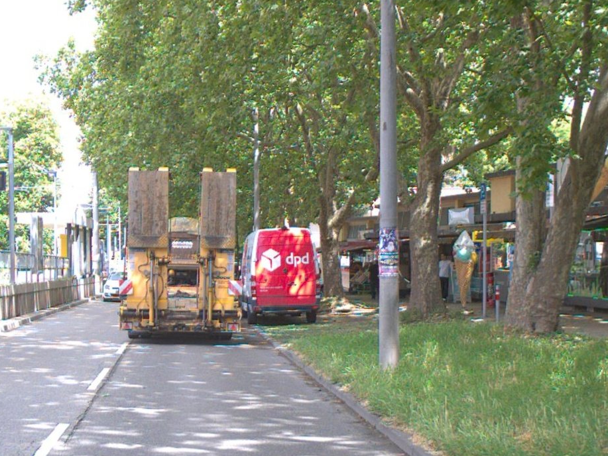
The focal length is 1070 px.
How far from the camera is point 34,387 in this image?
13.6 meters

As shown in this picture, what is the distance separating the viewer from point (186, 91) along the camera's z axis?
28.7 metres

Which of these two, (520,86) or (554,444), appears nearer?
(554,444)

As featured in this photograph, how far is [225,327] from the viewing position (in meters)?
21.9

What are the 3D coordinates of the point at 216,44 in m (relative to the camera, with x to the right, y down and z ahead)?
(-2.31, -4.57, 28.15)

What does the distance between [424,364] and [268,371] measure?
11.5 ft

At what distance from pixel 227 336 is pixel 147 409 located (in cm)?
1171

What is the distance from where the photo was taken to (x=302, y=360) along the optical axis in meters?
17.4

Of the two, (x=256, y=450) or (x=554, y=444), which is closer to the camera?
(x=554, y=444)

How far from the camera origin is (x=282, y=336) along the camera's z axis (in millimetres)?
24840

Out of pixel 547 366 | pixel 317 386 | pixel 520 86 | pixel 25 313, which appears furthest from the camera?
pixel 25 313

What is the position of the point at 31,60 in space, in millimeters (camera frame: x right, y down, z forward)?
(-10174, -5992, 39512)

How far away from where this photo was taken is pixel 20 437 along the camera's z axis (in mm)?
9661

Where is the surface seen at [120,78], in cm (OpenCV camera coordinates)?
(-691, -536, 4002)

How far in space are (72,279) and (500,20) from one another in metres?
31.7

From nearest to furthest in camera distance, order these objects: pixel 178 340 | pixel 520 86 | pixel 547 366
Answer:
1. pixel 547 366
2. pixel 520 86
3. pixel 178 340

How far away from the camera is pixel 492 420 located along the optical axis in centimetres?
895

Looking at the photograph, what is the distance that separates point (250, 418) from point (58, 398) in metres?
2.81

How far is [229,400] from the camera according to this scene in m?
12.8

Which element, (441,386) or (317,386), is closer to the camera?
(441,386)

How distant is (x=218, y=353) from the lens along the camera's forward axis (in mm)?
20007

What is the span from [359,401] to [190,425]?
88.8 inches

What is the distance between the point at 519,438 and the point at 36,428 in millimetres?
4610
